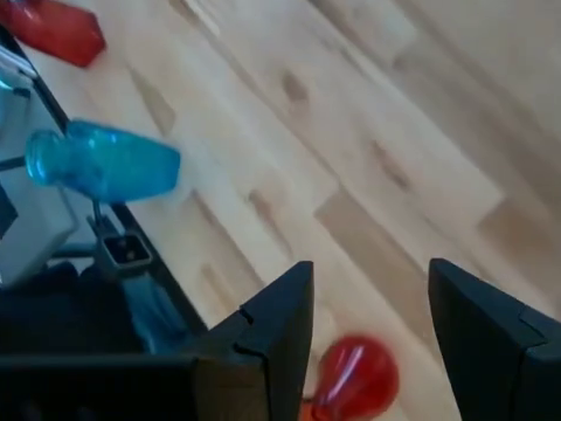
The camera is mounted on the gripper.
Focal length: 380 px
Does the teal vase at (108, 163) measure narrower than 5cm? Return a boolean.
false

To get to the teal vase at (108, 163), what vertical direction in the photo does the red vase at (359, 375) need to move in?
up

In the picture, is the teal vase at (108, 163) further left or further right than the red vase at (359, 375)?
left

